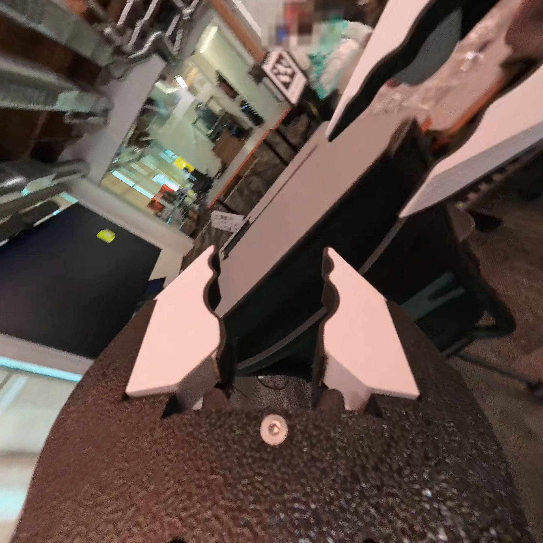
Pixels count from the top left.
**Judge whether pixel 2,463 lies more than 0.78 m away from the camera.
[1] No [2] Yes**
[2] Yes

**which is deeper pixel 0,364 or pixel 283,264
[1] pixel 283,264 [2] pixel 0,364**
[2] pixel 0,364

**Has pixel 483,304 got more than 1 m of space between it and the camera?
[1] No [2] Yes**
[1] No

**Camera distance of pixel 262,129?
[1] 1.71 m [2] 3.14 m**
[2] 3.14 m

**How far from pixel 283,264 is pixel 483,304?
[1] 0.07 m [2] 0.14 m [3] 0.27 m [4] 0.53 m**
[4] 0.53 m

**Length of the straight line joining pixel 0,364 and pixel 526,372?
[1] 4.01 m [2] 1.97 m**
[1] 4.01 m

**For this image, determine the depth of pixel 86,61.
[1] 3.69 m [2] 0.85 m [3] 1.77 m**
[1] 3.69 m

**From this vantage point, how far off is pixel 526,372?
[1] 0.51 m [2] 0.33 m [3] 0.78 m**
[3] 0.78 m

